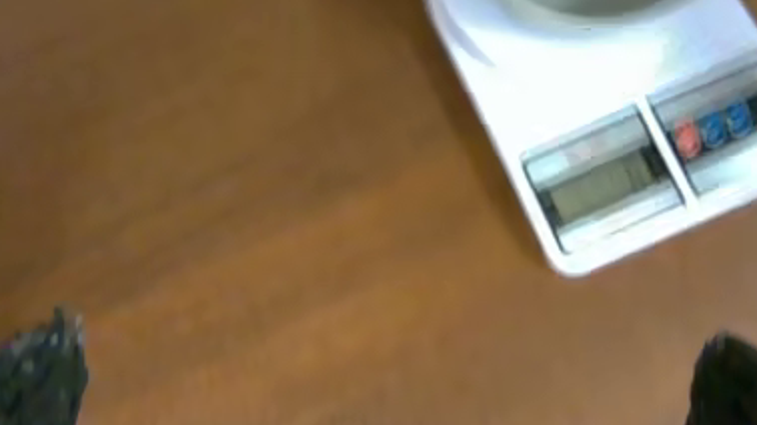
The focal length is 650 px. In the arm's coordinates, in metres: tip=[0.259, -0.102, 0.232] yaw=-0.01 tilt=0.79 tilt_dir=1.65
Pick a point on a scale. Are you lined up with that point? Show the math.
Scale: at (639, 153)
Spot straight below the gripper: (438, 361)
Gap right in the picture ≈ 0.104 m
Gap up in the picture ≈ 0.101 m
Picture right, in the arm's axes = (cos(yaw), sin(yaw)) = (cos(-0.01), sin(-0.01)) = (1.000, -0.010)
Picture up, in the arm's axes = (-sin(yaw), cos(yaw)) = (0.010, 1.000)
Move = gap right · picture right + gap up · picture up = 0.104 · (1.000, -0.010) + 0.101 · (0.010, 1.000) = (0.105, 0.100) m
Target = tip + move = (0.259, -0.102) + (0.105, 0.100) = (0.364, -0.002) m
Distance to move = √(0.105² + 0.100²) = 0.145 m
Lined up (within 0.02 m)? 0.145 ≥ 0.02, so no
